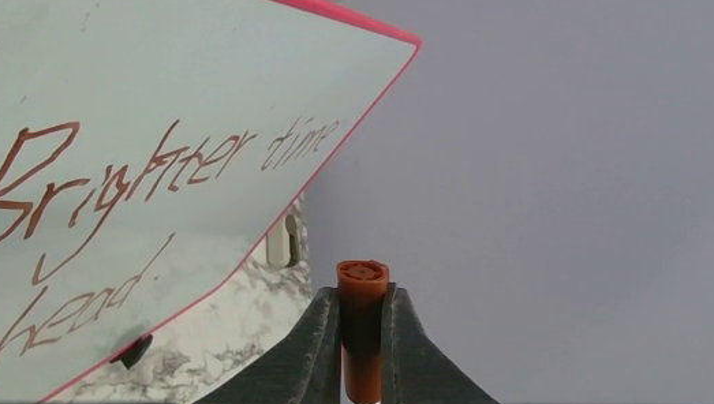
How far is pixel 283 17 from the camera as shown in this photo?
0.233 m

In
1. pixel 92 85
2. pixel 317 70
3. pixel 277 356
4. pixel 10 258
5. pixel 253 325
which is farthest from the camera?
pixel 253 325

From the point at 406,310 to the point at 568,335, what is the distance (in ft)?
2.312

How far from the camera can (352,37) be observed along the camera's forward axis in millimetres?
323

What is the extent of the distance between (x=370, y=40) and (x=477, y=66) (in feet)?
1.767

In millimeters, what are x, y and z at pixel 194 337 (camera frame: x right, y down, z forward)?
(-154, 130, 568)

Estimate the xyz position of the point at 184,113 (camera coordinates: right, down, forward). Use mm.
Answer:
(-65, -33, 229)

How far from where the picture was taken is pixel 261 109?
0.960 feet

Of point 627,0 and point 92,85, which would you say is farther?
point 627,0

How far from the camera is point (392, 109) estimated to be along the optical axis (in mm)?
887

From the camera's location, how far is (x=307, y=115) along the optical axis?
367 millimetres

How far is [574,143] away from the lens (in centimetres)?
78.9

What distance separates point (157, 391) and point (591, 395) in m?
0.530

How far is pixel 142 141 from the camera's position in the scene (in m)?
0.219

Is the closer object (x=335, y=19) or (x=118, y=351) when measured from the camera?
(x=335, y=19)

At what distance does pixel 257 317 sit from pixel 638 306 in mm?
477

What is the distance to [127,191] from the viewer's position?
240 millimetres

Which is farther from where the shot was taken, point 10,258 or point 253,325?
point 253,325

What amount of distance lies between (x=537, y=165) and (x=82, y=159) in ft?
2.280

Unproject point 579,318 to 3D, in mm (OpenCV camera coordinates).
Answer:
(292, 153, 753)

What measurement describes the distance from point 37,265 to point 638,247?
0.708 metres

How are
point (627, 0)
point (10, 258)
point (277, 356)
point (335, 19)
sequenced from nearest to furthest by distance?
point (277, 356), point (10, 258), point (335, 19), point (627, 0)

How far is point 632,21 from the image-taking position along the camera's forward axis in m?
0.784
